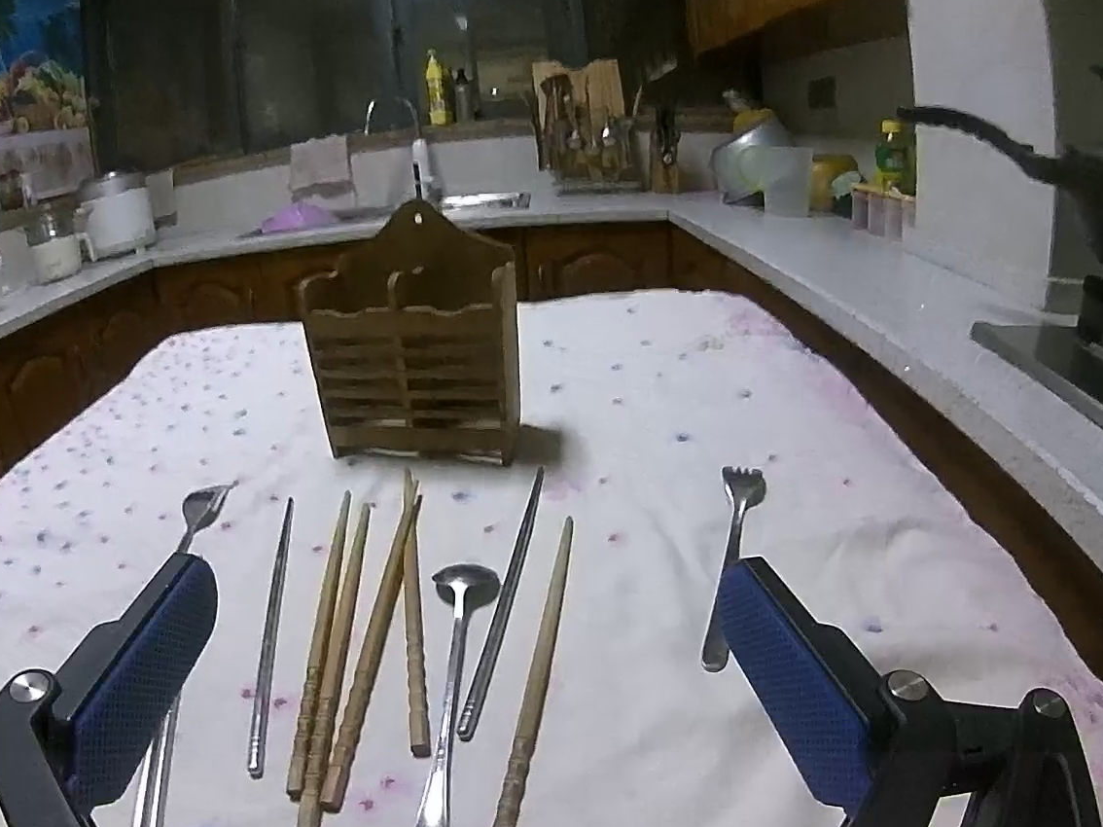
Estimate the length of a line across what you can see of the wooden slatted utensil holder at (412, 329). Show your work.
Actual span: about 18.8 cm
Edge pixels: (405, 205), (413, 451)
Span in pixels = sqrt((413 - 405)^2 + (451 - 205)^2) = 246 px
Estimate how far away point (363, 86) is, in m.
1.987
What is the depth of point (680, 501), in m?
0.361
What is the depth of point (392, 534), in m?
0.364
